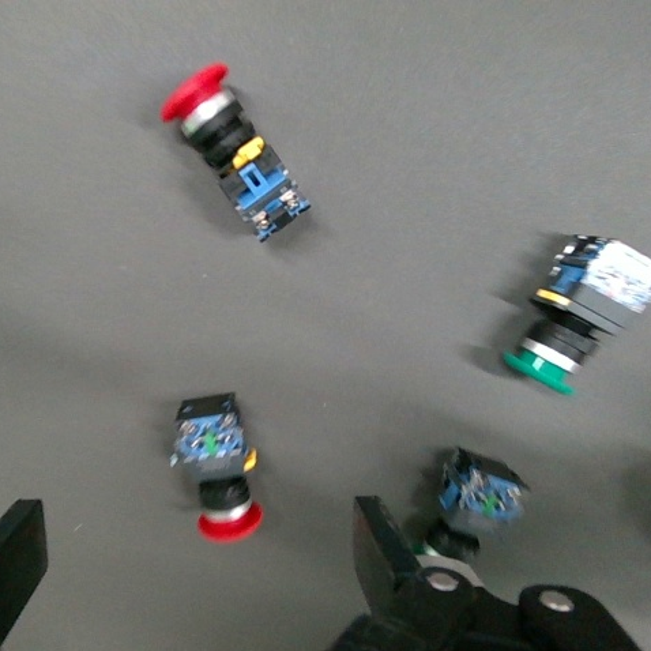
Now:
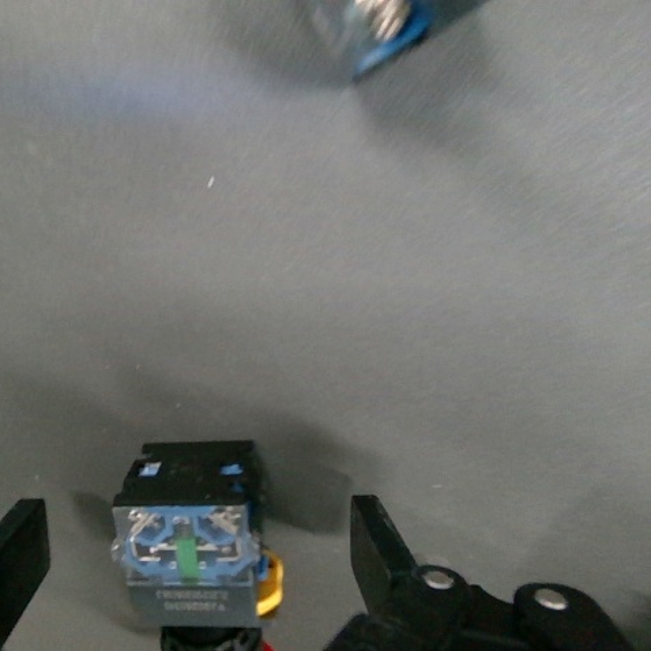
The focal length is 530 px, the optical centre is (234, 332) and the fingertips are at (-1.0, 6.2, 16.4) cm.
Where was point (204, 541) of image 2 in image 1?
[218, 433]
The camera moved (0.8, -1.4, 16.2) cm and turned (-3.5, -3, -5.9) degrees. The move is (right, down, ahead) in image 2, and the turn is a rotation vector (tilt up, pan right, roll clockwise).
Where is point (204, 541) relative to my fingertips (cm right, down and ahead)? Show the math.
Match in image 1: (218, 433)
Lens distortion: small
Corrected for the turn = (218, 433) rotated by (3.5, 3, 5.9) degrees = (237, 399)
Parallax in y = 399 − 541 = -142 px
Pixels from centre = 399 − 332 = 67 px
Depth = (focal length × move down − pixels from centre × move ahead) / parallax = (530 × (-1.4) − 67 × 16.2) / (-142) = (-742 − 1085.4) / (-142) = -1827.4 / (-142) = 12.9 cm
Right of the camera = (x − centre x) × depth / focal length = (204 − 234) × 12.9 / 530 = -0.7 cm
Down from the camera = (y − centre y) × depth / focal length = (541 − 332) × 12.9 / 530 = 5.1 cm
Offset = (right, down, depth) − fingertips = (-0.7, 5.1, 12.9) − (-1.0, 6.2, 16.4) = (0.3, -1.1, -3.5) cm
Between the fingers? maybe
